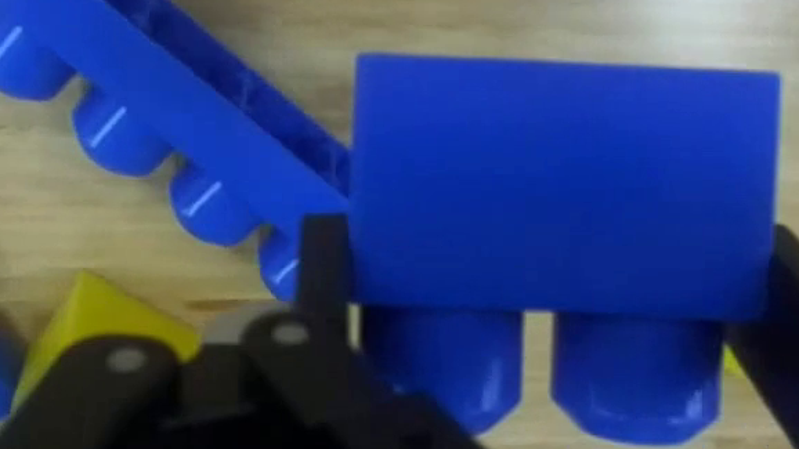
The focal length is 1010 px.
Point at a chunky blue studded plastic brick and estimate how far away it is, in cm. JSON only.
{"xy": [564, 183], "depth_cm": 14.9}
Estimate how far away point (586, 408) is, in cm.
15.5
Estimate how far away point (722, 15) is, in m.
0.295
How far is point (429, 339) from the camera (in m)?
0.150
